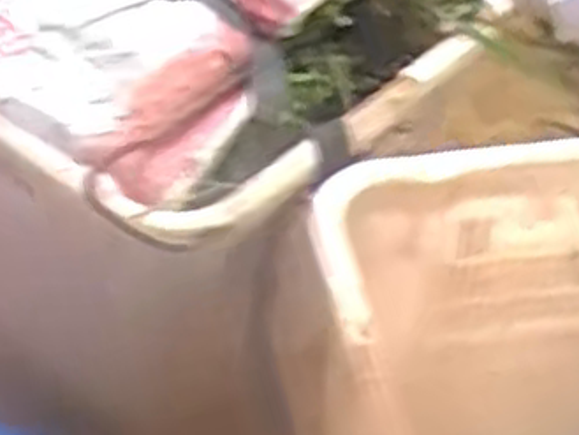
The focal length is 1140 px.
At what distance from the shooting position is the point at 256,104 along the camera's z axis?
947 millimetres

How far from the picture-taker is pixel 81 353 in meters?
1.09

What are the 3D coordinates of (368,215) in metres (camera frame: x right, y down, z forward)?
(0.062, -0.001, 0.916)

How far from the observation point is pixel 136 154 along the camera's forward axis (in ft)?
2.93

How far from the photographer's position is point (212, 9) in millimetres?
994

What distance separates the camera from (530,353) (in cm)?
107.3

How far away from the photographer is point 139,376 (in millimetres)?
1075

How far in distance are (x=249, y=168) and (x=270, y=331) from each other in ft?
0.58

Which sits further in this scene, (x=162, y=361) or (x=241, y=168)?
(x=162, y=361)

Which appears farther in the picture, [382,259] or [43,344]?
[43,344]

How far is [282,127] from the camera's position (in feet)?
3.08

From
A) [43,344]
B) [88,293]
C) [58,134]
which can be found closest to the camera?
[58,134]

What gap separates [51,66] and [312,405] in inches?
15.87

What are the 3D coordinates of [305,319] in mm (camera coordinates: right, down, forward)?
(14, 91, 1020)

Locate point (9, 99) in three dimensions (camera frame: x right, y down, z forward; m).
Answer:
(-0.235, -0.099, 0.946)

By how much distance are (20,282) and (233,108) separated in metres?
0.30

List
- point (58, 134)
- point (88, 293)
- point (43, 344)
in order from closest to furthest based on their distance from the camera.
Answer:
point (58, 134), point (88, 293), point (43, 344)

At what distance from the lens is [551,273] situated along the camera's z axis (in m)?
1.02

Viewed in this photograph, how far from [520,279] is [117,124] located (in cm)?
37.5

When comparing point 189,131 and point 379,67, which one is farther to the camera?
point 379,67

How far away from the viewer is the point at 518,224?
972mm

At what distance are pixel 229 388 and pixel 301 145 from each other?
0.928ft

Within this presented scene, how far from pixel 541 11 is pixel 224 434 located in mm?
735
